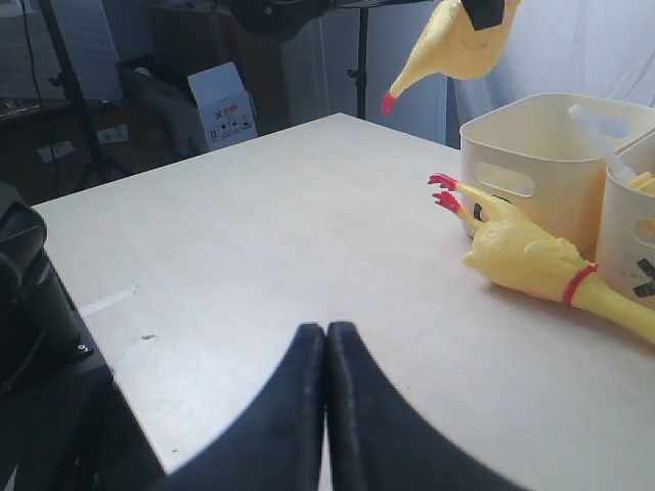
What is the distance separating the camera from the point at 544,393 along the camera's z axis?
0.453 m

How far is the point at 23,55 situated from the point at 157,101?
0.503 meters

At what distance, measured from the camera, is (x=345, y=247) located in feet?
2.265

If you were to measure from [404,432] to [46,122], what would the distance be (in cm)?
202.4

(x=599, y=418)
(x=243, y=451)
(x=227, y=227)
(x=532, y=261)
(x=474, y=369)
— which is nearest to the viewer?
(x=243, y=451)

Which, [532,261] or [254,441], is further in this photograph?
[532,261]

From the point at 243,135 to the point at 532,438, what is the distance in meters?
1.651

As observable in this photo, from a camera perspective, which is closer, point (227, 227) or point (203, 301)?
point (203, 301)

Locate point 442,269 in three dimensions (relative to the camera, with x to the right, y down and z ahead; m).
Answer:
(0.145, 0.056, 0.628)

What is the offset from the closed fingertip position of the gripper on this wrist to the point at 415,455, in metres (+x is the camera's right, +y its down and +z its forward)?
(0.012, -0.002, -0.054)

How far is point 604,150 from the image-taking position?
0.518 metres

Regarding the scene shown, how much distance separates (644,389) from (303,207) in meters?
0.508

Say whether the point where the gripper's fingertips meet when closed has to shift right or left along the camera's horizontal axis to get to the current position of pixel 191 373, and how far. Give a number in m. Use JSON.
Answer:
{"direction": "left", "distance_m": 0.134}

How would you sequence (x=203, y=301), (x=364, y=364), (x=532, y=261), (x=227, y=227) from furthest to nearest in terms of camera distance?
1. (x=227, y=227)
2. (x=203, y=301)
3. (x=532, y=261)
4. (x=364, y=364)

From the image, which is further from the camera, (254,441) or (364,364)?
(364,364)

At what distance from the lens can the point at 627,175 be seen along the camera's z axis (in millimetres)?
506

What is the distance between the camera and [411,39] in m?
1.430

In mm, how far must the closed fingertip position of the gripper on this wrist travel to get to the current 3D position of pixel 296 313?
463

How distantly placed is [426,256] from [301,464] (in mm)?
606

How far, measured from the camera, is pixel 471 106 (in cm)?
127.5

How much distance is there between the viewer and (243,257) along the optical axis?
0.689 meters

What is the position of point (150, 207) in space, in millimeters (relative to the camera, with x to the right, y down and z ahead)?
(-293, -29, 848)

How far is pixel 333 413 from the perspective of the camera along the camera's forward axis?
94mm

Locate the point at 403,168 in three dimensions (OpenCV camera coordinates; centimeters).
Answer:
(13.9, -10.1, 90.4)

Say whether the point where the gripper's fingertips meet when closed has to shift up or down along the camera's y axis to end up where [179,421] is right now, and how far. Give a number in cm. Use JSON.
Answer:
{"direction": "down", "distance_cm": 14.6}

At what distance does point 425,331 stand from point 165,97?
1.669m

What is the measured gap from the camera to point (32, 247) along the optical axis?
43.7cm
